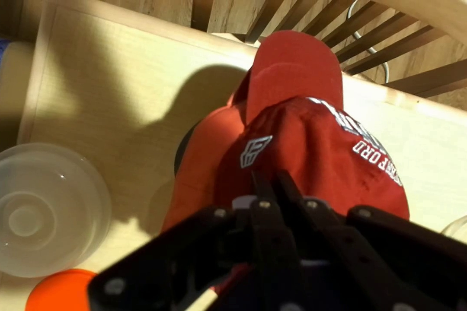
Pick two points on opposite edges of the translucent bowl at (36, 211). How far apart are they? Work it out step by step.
True size ≈ 18.7 cm
Opposite edges: (16, 146), (55, 271)
Size in the image = sqrt((55 - 16)^2 + (271 - 146)^2) = 131 px
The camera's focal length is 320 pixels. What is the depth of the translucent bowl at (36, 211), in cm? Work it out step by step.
Depth = focal length * true size / size in the image = 320 * 18.7 / 131 = 45.7 cm
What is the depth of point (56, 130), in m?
0.470
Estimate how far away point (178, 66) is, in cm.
46.5
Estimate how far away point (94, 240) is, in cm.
45.4
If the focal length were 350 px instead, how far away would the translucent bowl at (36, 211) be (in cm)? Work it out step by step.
Depth = focal length * true size / size in the image = 350 * 18.7 / 131 = 50.0 cm
